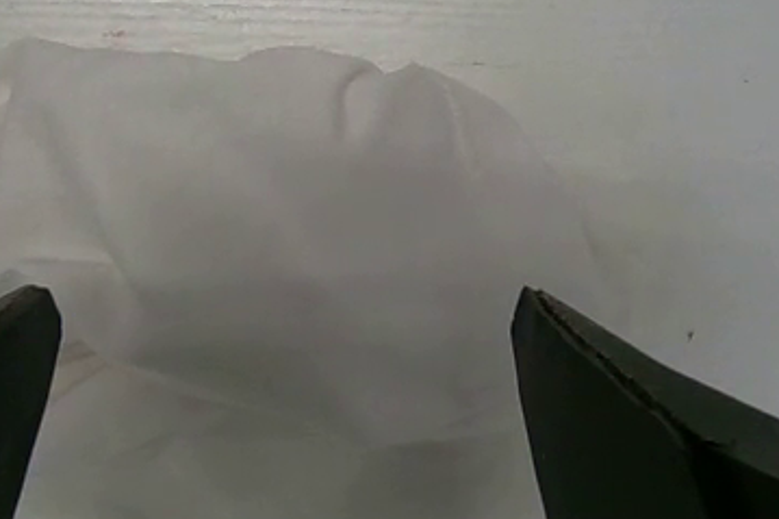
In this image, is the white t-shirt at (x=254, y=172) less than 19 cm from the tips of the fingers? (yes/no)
Yes.
